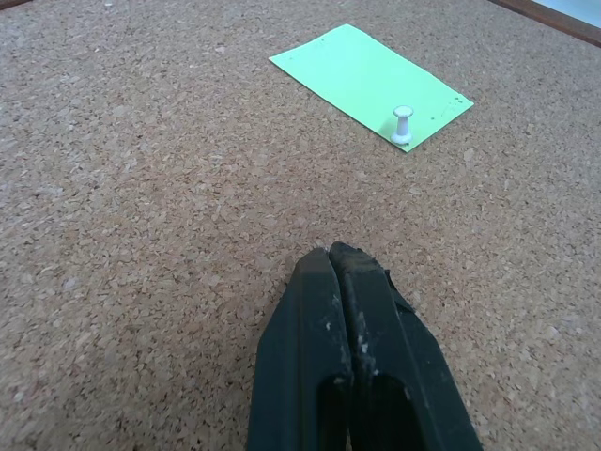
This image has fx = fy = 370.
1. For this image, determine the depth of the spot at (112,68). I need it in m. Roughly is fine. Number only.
0.14
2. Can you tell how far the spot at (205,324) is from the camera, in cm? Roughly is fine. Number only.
9
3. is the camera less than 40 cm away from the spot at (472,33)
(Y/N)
Y
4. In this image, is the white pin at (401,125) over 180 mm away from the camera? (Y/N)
N
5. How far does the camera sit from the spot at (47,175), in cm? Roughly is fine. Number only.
11
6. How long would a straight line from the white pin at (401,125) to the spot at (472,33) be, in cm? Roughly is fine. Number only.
11
